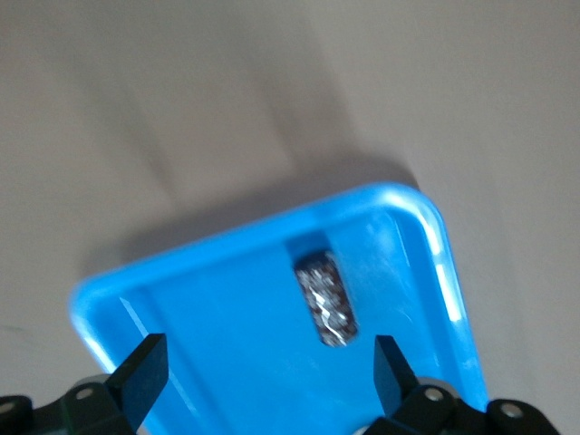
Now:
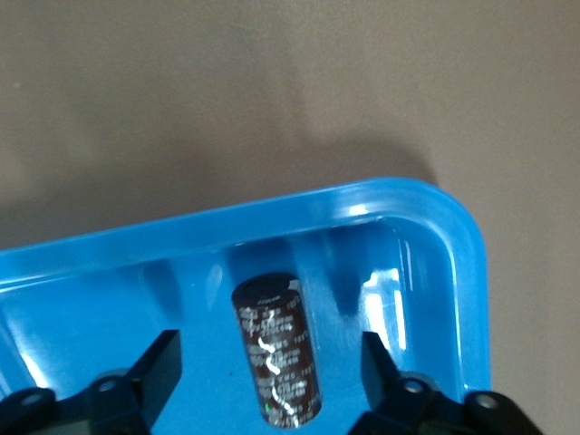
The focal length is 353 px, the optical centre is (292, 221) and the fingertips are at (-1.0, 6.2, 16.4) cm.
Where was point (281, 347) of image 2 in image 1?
[326, 294]
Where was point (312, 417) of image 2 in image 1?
[352, 338]
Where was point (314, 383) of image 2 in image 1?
[351, 316]
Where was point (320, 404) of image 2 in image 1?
[357, 330]
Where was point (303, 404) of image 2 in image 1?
[345, 330]
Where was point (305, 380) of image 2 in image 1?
[346, 315]
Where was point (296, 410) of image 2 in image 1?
[342, 335]
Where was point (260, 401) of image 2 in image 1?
[318, 329]
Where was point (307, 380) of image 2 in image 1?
[347, 315]
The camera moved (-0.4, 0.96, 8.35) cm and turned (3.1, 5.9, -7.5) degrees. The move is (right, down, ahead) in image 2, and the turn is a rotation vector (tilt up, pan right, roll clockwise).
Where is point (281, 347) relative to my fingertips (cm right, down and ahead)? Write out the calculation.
Match in image 1: (326, 294)
Lens distortion: small
Corrected for the turn = (326, 294) rotated by (-3.1, -5.9, 7.5) degrees = (279, 315)
Parallax in y = 315 − 347 = -32 px
Pixels from centre = 315 − 221 = 94 px
Depth = (focal length × move down − pixels from centre × move ahead) / parallax = (353 × 0.96 − 94 × 8.35) / (-32) = (338.88 − 784.9) / (-32) = -446.02 / (-32) = 13.9 cm
Right of the camera = (x − centre x) × depth / focal length = (281 − 292) × 13.9 / 353 = -0.4 cm
Down from the camera = (y − centre y) × depth / focal length = (347 − 221) × 13.9 / 353 = 5.0 cm
Offset = (right, down, depth) − fingertips = (-0.4, 5.0, 13.9) − (-1.0, 6.2, 16.4) = (0.6, -1.2, -2.5) cm
Between the fingers? maybe
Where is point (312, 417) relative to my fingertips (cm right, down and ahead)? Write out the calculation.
Match in image 1: (352, 338)
Lens distortion: small
Corrected for the turn = (352, 338) rotated by (-3.1, -5.9, 7.5) degrees = (299, 363)
Parallax in y = 363 − 417 = -54 px
Pixels from centre = 363 − 221 = 142 px
Depth = (focal length × move down − pixels from centre × move ahead) / parallax = (353 × 0.96 − 142 × 8.35) / (-54) = (338.88 − 1185.7) / (-54) = -846.82 / (-54) = 15.7 cm
Right of the camera = (x − centre x) × depth / focal length = (312 − 292) × 15.7 / 353 = 0.9 cm
Down from the camera = (y − centre y) × depth / focal length = (417 − 221) × 15.7 / 353 = 8.7 cm
Offset = (right, down, depth) − fingertips = (0.9, 8.7, 15.7) − (-1.0, 6.2, 16.4) = (1.9, 2.5, -0.7) cm
Between the fingers? no
